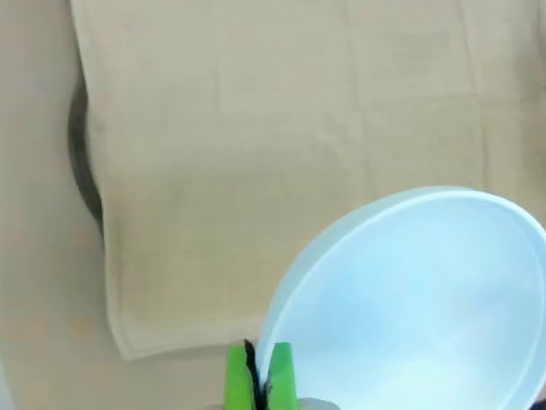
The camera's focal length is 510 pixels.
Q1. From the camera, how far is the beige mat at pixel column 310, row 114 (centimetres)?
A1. 39.6 centimetres

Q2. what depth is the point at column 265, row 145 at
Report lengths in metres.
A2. 0.391 metres

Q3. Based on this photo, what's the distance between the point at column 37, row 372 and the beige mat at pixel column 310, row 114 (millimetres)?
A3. 314 millimetres

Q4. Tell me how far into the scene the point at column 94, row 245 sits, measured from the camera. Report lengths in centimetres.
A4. 37.6 centimetres

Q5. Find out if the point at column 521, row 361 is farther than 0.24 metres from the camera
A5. no

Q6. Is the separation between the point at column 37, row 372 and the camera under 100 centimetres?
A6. yes

